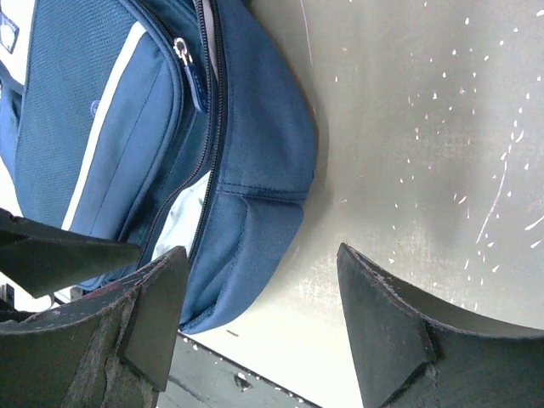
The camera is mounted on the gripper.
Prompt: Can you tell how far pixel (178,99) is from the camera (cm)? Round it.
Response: Depth: 20 cm.

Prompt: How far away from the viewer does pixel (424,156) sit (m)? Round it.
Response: Roughly 0.20 m.

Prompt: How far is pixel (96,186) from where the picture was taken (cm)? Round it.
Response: Somewhere near 25 cm.

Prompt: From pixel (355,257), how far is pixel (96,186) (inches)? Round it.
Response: 8 in or so.

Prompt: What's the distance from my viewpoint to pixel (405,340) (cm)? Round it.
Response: That's 8 cm.

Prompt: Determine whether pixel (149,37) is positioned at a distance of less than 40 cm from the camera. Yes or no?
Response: yes

